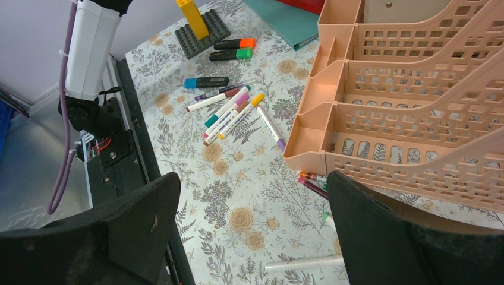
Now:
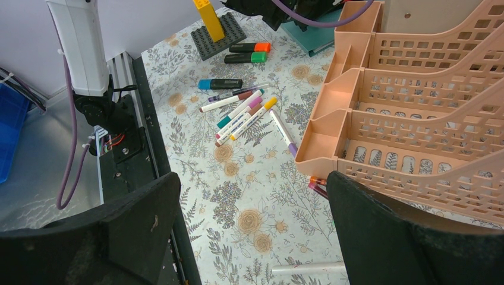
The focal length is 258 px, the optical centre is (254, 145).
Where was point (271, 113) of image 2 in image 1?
[258, 109]
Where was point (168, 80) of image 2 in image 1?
[154, 81]
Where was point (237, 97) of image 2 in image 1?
[224, 94]
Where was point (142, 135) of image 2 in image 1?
[130, 137]
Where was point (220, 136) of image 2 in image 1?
[208, 135]
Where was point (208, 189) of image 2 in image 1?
[199, 189]
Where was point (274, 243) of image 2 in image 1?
[266, 240]
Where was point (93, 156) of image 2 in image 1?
[80, 161]
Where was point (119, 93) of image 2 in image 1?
[104, 96]
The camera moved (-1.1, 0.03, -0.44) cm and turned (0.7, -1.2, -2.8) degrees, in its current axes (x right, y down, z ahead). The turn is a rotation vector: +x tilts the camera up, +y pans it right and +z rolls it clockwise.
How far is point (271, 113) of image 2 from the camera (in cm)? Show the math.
In image 1: (258, 109)
Lens distortion: small
Without the rotation = (258, 109) rotated by (-0.7, 1.2, 2.8) degrees = (265, 113)
Disparity in x = 265 - 271 = -6 px, too small to triangulate
Estimated depth ~ 50.5 cm
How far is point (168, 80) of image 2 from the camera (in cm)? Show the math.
In image 1: (154, 81)
Lens distortion: small
Without the rotation = (154, 81) rotated by (-0.7, 1.2, 2.8) degrees = (164, 80)
Disparity in x = 164 - 168 = -4 px, too small to triangulate
Estimated depth ~ 66.3 cm
